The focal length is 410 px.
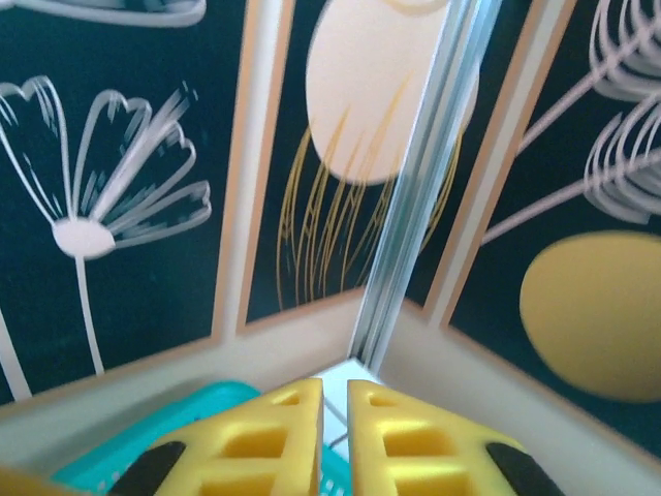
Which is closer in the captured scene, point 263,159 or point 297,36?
point 297,36

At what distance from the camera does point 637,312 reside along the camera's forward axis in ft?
1.327

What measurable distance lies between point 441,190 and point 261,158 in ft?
0.865

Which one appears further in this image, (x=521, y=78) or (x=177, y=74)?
(x=521, y=78)

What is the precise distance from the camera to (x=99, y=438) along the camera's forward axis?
0.387 metres

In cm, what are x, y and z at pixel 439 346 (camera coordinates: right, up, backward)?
(15.6, -13.6, -57.4)

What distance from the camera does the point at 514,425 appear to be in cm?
50.8

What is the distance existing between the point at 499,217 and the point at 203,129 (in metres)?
0.350

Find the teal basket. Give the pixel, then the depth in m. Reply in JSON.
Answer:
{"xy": [207, 398], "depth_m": 0.369}

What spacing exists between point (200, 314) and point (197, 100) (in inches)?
8.09

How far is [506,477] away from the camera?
5.6cm

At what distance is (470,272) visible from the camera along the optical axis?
52.5 cm

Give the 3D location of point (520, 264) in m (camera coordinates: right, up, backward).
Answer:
(0.226, -0.016, -0.479)

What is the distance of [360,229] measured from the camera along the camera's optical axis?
52.8 centimetres

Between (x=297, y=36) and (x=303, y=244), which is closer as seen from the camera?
(x=297, y=36)

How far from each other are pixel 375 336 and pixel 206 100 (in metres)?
0.436

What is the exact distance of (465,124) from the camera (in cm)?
49.8

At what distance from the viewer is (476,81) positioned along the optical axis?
1.566ft
